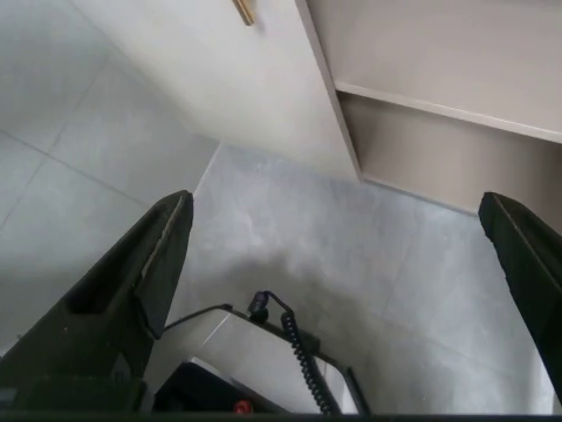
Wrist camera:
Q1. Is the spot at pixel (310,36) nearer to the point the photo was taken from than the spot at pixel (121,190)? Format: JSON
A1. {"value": true}

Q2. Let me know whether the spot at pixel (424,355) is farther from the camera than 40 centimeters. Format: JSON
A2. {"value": true}

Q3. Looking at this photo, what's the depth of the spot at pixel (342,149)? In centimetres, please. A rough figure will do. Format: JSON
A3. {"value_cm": 65}

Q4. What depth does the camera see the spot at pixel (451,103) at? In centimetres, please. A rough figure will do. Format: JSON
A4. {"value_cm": 44}

